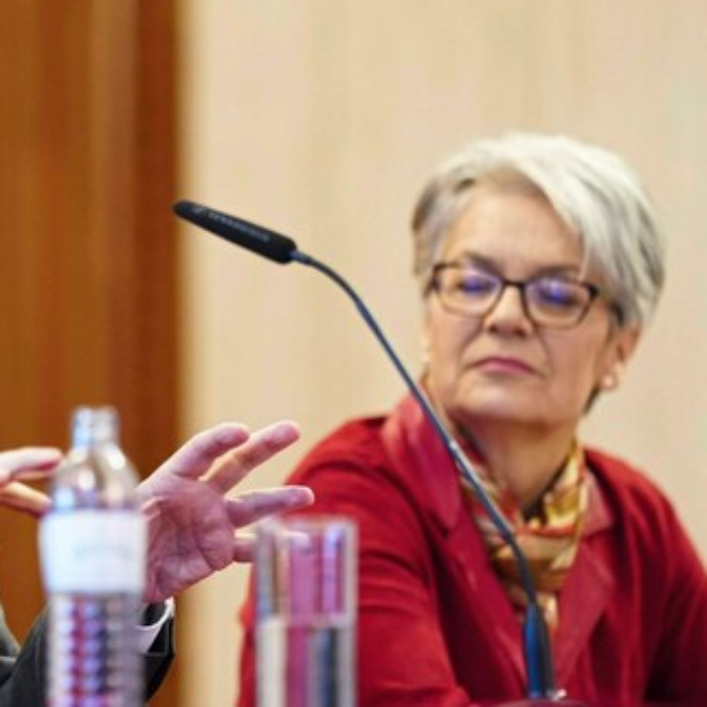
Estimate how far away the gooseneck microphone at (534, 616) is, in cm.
355.2
